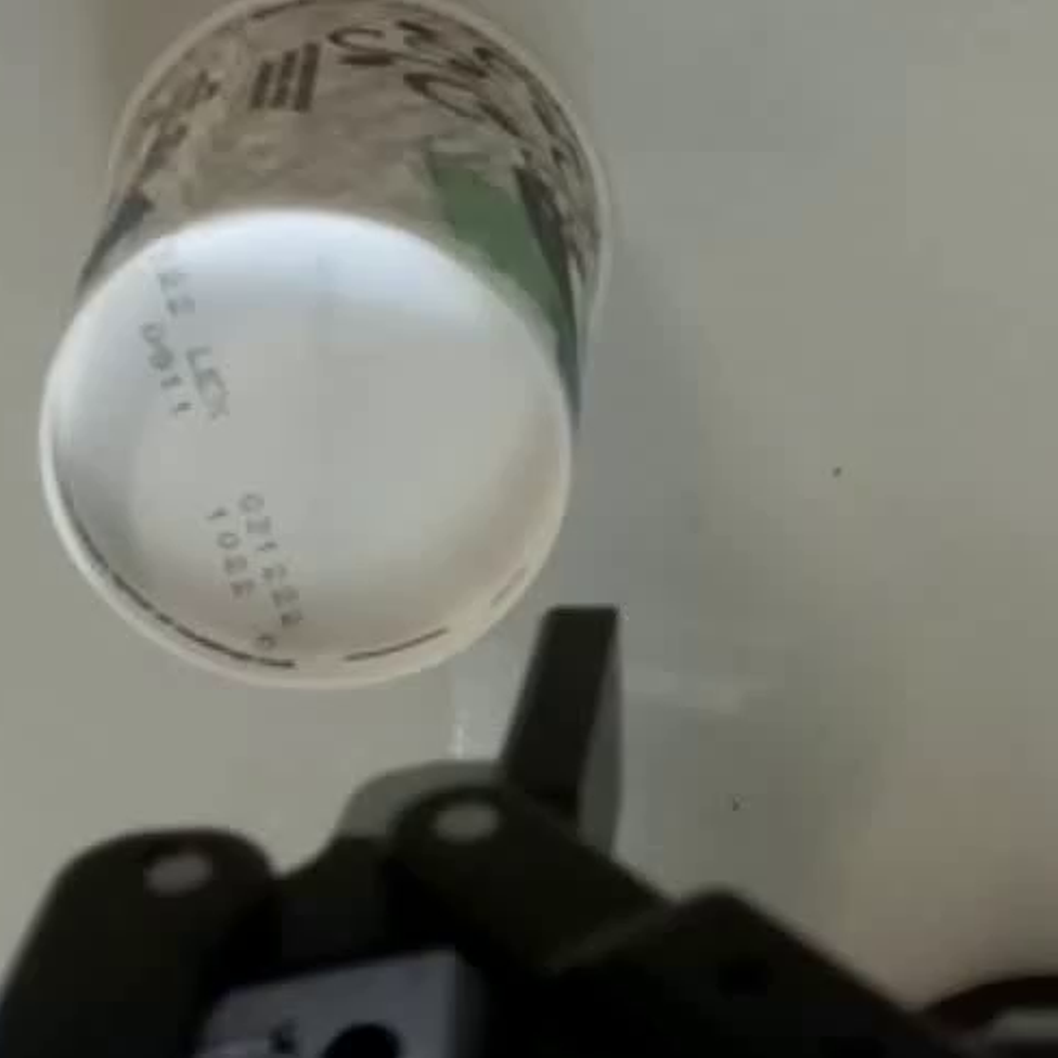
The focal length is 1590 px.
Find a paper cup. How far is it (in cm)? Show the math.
Position in the image: (313, 371)
Opposite edges: (86, 264), (574, 408)
Size in pixels = √((574 − 86)² + (408 − 264)²) = 509 px
True size ≈ 5.4 cm
Distance from the camera = focal length × true size ÷ size in pixels = 1590 × 5.4 ÷ 509 = 16.9 cm
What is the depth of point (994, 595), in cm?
33.9
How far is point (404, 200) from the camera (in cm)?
17.5
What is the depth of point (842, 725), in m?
0.345
